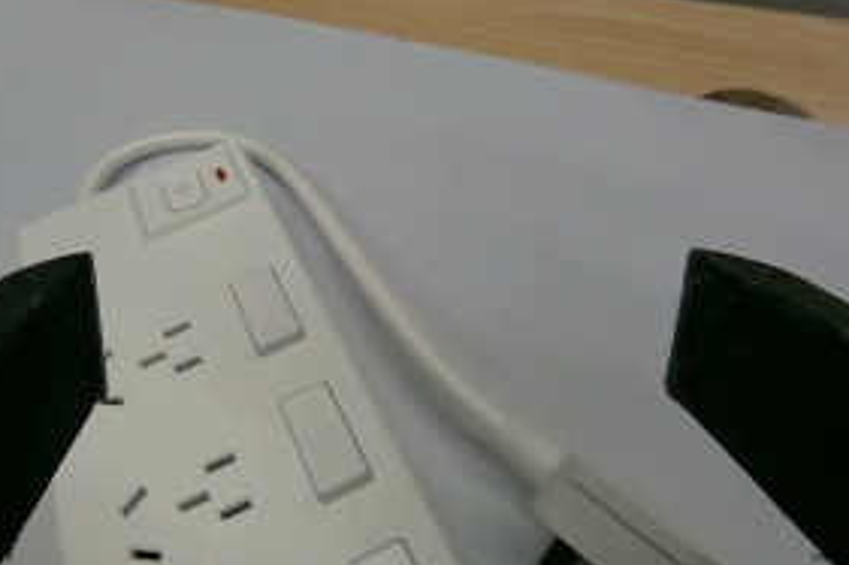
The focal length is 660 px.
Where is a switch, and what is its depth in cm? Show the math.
Pixel: (336, 463)
Opposite edges: (299, 393), (348, 490)
Apparent span = sqrt((348 - 299)**2 + (490 - 393)**2) = 109 px
Physical span ~ 2.8 cm
Distance = focal length * physical span / apparent span = 660 * 2.8 / 109 = 17.0 cm
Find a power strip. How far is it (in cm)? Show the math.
Pixel: (237, 490)
Opposite edges: (59, 506), (348, 361)
Apparent span = sqrt((348 - 59)**2 + (506 - 361)**2) = 323 px
Physical span ~ 8.2 cm
Distance = focal length * physical span / apparent span = 660 * 8.2 / 323 = 16.8 cm
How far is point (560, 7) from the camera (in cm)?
33.6
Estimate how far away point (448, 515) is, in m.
0.173
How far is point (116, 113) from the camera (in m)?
0.302
